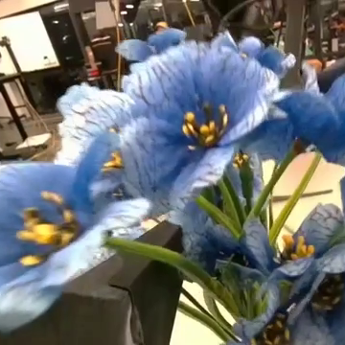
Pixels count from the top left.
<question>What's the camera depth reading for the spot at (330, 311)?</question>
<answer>0.08 m</answer>
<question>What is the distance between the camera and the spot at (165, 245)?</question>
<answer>0.08 m</answer>
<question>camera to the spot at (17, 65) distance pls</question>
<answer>4.61 m</answer>
